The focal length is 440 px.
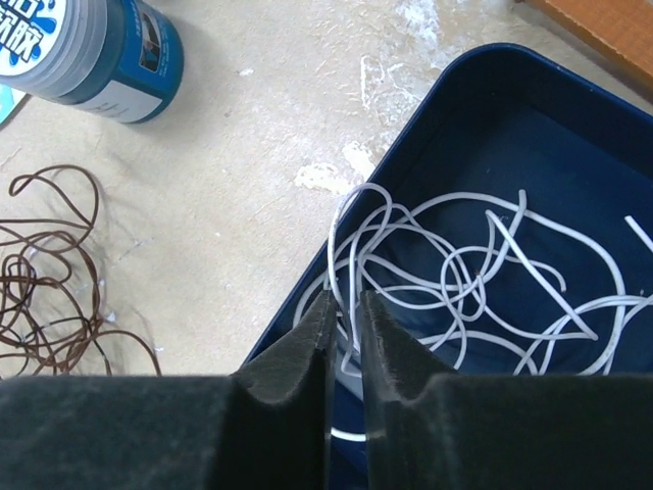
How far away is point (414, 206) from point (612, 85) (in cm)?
9.6

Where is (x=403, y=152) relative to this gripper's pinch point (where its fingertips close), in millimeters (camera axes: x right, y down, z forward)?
(22, -52, 15)

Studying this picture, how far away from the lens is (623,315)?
6.36 inches

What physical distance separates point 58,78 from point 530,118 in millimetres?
202

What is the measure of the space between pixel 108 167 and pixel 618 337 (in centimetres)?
27.7

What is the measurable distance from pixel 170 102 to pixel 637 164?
0.228m

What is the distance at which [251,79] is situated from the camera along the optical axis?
0.233 metres

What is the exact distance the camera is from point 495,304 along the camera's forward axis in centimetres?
19.2

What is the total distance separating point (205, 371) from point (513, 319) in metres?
0.164

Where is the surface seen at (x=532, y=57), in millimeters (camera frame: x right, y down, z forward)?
(63, -58, 133)

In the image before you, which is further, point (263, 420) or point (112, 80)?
point (112, 80)

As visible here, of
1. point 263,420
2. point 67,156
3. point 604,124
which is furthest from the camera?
point 67,156

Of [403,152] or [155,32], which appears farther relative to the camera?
[155,32]

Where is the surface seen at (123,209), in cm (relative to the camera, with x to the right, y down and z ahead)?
(-11.7, -2.0, 26.3)

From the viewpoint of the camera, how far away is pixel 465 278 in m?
0.193

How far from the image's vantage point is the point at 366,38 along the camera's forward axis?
21.2 centimetres

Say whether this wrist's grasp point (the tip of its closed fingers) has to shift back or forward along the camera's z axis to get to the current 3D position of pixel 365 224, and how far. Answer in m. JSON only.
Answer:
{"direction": "forward", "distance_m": 0.030}

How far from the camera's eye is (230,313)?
9.47 inches

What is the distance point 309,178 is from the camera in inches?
8.80

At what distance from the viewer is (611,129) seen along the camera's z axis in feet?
0.483

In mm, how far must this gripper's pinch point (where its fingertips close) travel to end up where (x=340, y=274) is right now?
36

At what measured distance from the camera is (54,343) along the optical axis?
0.914ft

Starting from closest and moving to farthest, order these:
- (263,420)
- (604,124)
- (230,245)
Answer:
(263,420)
(604,124)
(230,245)

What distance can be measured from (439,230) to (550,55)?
0.291 ft

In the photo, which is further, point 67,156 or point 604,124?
point 67,156

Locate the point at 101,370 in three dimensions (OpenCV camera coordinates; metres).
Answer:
(-0.135, 0.075, 0.271)

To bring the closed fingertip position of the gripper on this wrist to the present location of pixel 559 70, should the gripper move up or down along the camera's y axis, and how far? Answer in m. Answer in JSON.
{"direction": "up", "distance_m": 0.071}
